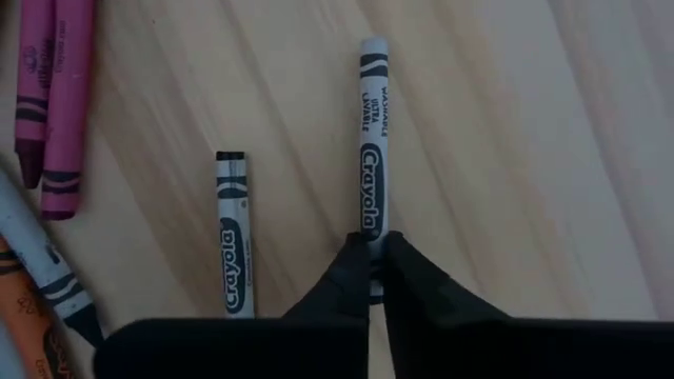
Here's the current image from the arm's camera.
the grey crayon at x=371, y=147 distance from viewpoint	9.8 centimeters.
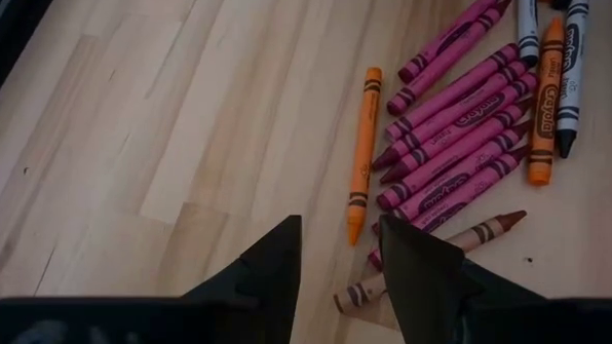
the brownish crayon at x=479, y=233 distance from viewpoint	14.0 centimeters.
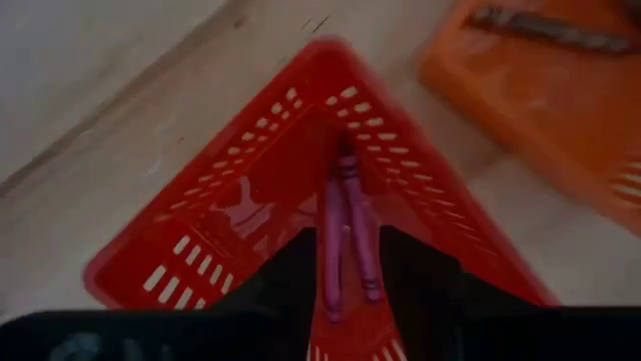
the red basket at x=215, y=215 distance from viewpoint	15.9 centimeters.
